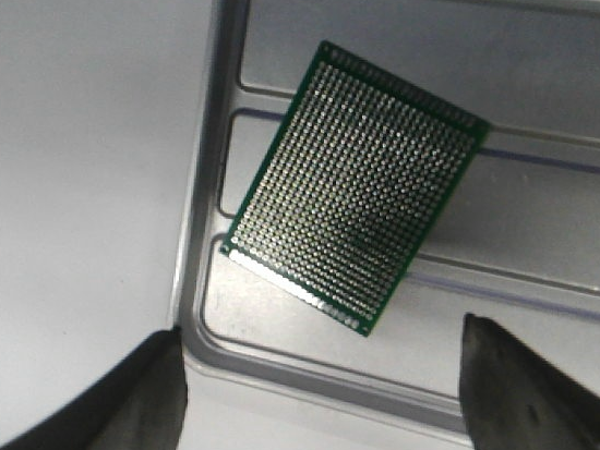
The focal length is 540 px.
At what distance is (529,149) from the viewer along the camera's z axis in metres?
0.165

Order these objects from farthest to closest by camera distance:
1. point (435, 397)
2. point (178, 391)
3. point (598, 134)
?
1. point (435, 397)
2. point (598, 134)
3. point (178, 391)

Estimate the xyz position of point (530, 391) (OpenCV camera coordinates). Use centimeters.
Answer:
(3.6, 2.6, 8.3)

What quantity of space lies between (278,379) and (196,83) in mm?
109

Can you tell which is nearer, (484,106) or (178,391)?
(178,391)

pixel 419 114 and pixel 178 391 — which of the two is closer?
pixel 178 391

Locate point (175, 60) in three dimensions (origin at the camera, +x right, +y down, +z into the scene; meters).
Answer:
(-0.044, -0.058, 0.191)

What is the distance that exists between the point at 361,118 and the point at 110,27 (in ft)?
0.320

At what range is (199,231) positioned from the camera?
0.632ft

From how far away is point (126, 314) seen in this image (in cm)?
20.7

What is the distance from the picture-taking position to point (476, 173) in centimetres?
16.9

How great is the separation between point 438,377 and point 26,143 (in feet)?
0.568

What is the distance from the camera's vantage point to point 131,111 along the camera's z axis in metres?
0.197

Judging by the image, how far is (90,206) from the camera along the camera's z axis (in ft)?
0.673

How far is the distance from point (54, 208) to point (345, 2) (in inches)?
5.18

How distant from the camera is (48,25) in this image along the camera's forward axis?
7.90 inches

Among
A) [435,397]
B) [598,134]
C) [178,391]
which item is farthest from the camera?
[435,397]

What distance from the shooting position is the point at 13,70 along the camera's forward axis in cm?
20.6

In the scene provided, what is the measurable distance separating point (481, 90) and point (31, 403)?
207 mm

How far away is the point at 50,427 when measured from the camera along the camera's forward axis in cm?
7.9

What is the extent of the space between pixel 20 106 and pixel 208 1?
8.4cm

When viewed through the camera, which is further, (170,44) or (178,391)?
(170,44)

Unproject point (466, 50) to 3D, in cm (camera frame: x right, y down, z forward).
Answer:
(5.2, -5.4, 16.6)
